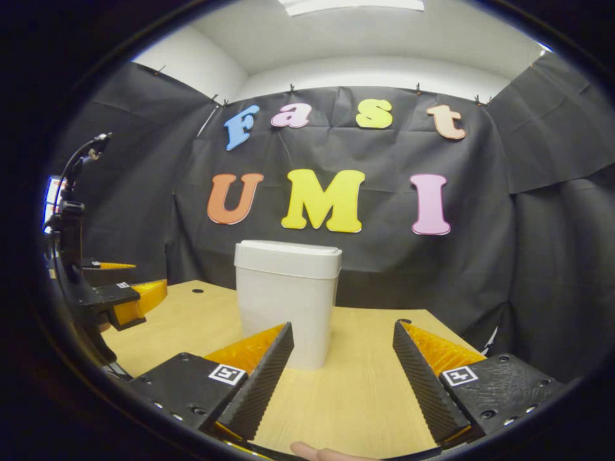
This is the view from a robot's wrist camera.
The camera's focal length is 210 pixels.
A string stretched from the spot at pixel 494,173 to the spot at pixel 186,324 would measure 137.7 centimetres.
A string stretched from the spot at pixel 422,299 to the spot at pixel 501,165 would measure 83.4 centimetres.
A string stretched from the spot at pixel 364,192 to the spot at pixel 236,301 would measure 75.1 centimetres.
The distance from the camera to the spot at pixel 494,173 comes out to 61.5 centimetres.
